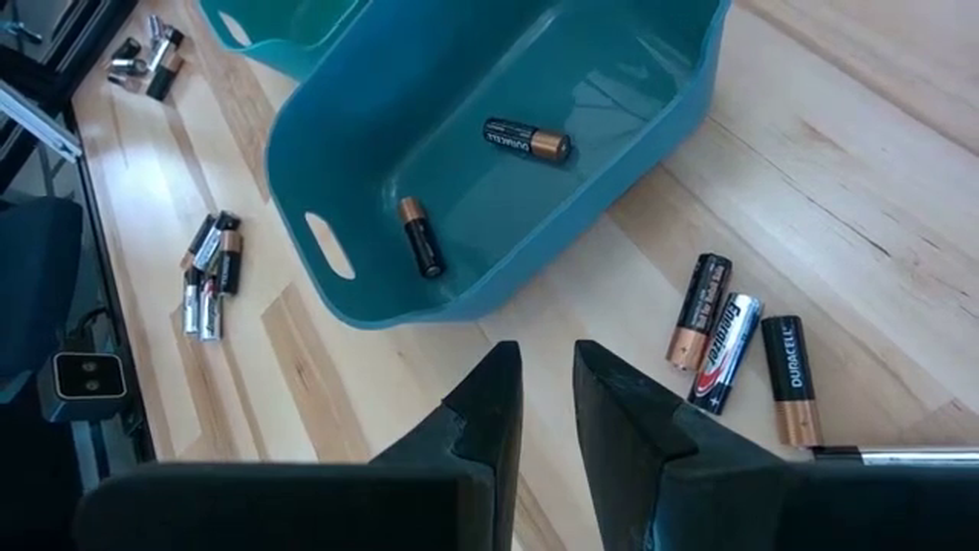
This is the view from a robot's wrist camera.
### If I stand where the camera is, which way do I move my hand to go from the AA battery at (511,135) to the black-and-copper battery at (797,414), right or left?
Right.

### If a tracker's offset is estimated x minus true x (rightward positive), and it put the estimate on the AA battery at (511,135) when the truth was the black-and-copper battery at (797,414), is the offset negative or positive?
Negative.

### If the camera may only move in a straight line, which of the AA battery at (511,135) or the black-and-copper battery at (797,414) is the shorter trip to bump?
The black-and-copper battery.

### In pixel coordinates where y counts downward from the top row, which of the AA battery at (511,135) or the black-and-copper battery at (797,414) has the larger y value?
The black-and-copper battery.

